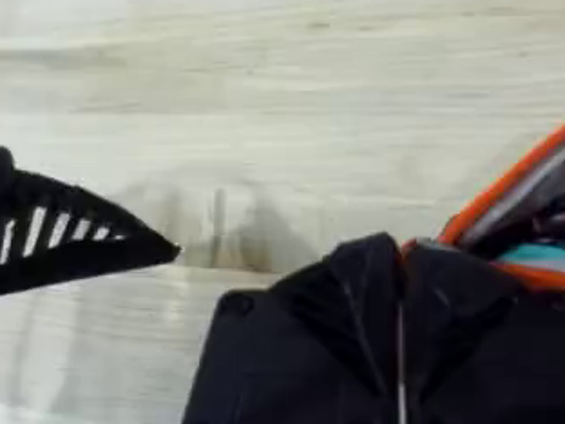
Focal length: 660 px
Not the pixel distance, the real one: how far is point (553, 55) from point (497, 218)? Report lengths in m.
0.138 metres
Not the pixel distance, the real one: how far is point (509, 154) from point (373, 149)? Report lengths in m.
0.073 metres
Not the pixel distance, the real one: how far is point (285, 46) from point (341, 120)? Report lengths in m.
0.063 metres
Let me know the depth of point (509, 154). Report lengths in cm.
31.9 centimetres
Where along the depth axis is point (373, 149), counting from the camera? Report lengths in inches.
14.0 inches
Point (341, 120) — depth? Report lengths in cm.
36.7 centimetres
